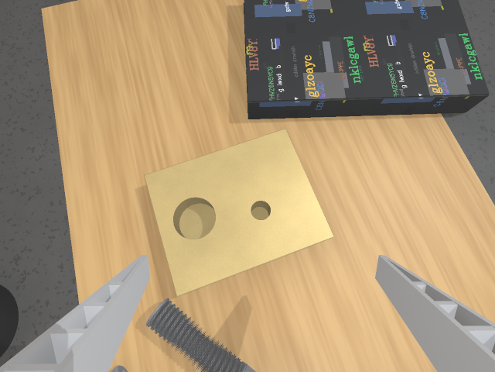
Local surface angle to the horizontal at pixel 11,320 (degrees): 87°
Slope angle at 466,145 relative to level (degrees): 0°
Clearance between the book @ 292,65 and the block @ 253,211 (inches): 0.8 inches
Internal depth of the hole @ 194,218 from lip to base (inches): 0.7 inches
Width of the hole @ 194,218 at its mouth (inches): 1.1 inches
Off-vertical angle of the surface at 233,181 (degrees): 90°
